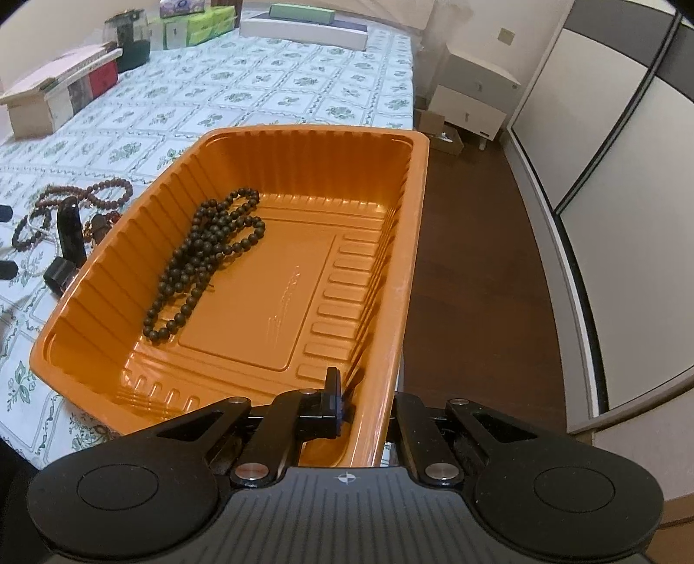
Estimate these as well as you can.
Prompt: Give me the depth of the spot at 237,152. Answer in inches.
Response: The range from the camera to the spot at 237,152 is 10.8 in.

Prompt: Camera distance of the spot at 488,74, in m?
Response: The camera is separated from the spot at 488,74 by 1.217 m.

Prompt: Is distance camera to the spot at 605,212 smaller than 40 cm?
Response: no

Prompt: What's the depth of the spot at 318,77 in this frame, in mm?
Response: The depth of the spot at 318,77 is 518 mm.

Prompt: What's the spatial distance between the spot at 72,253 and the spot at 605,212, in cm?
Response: The spot at 72,253 and the spot at 605,212 sit about 136.2 cm from each other.

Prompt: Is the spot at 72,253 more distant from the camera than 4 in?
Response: yes

